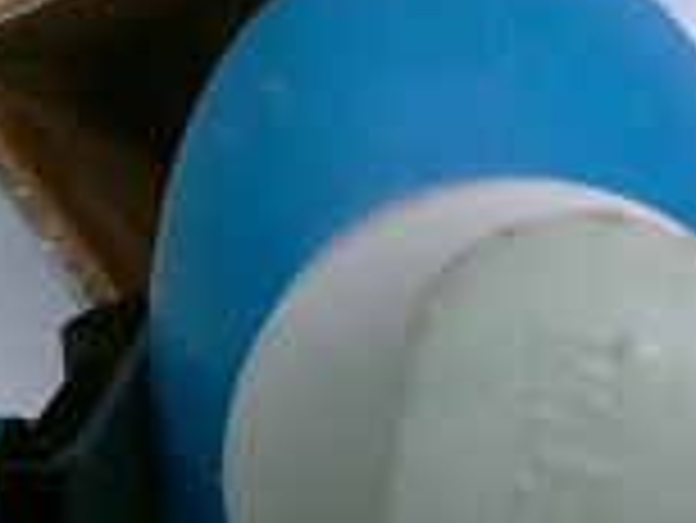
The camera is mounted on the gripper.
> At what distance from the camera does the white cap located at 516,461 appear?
0.062 meters
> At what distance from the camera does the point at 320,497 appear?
0.065 meters
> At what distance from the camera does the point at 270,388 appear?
0.067 meters
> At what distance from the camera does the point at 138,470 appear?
0.092 meters
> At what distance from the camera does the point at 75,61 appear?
0.251 meters
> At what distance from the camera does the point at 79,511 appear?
0.076 meters
